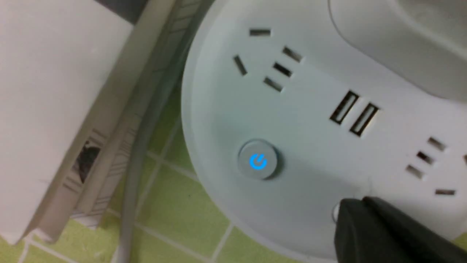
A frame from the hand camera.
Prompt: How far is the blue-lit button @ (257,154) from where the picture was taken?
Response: Maybe 5.0 inches.

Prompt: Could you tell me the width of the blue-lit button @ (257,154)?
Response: Something like 0.6 inches.

